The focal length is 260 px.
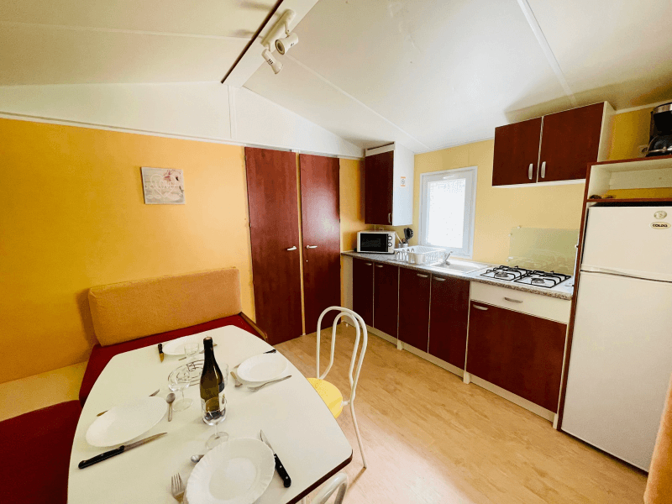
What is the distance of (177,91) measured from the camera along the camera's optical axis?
2221 millimetres

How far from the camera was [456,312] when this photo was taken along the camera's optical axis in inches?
90.0

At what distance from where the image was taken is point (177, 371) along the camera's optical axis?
1167 mm

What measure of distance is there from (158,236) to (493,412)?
3.04 meters

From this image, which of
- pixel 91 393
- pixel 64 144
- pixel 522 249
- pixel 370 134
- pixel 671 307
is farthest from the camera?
pixel 370 134

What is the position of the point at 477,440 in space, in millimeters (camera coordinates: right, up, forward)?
(937, -1249, 1749)

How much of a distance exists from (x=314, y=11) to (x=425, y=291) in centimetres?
224

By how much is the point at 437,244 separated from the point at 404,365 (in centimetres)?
142

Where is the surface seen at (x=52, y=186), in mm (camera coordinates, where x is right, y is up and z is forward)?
(-2004, 460, 1867)

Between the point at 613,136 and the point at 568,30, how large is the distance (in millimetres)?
1008

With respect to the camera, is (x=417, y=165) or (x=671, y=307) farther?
(x=417, y=165)

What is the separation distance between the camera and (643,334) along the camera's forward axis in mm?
1441

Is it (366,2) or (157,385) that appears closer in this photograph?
(157,385)

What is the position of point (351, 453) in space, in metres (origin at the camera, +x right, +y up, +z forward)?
(0.05, -0.64, 0.84)

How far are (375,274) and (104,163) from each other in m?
2.62

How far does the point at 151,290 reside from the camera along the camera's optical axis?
2.19 m

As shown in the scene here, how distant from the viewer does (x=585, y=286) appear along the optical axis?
1.61 m

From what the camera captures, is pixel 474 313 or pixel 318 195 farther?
pixel 318 195

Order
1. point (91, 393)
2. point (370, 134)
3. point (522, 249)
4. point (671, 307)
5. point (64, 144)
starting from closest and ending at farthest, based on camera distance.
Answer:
point (91, 393) → point (671, 307) → point (64, 144) → point (522, 249) → point (370, 134)

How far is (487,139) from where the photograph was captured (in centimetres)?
253

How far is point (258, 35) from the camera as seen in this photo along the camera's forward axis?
1.70 m

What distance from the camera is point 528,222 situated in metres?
2.33

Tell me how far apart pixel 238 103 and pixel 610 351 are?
11.0ft
